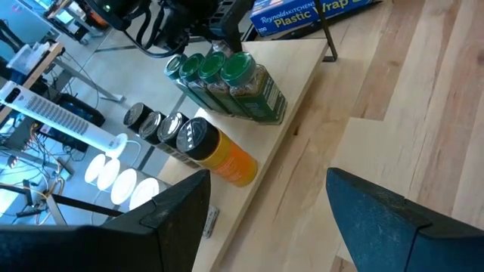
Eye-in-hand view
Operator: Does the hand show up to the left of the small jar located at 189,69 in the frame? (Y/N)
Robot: N
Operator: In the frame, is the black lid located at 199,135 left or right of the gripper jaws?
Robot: Left
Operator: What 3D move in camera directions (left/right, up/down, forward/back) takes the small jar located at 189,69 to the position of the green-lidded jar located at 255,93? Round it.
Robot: 4 in right, 2 in down, 2 in back
